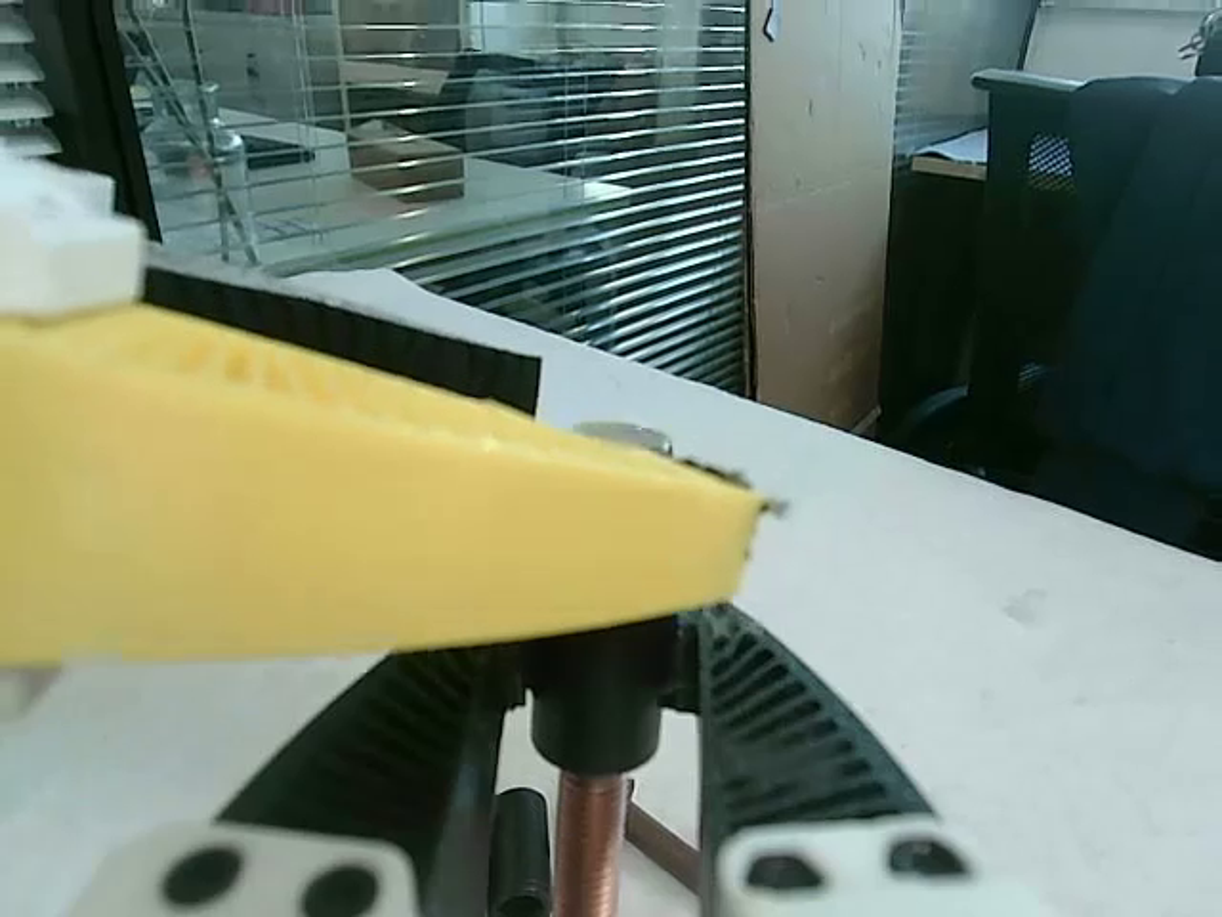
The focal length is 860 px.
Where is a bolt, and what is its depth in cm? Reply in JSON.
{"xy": [592, 841], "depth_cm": 13.5}
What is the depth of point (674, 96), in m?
1.61
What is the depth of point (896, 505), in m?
0.47
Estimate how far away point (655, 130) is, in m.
1.60
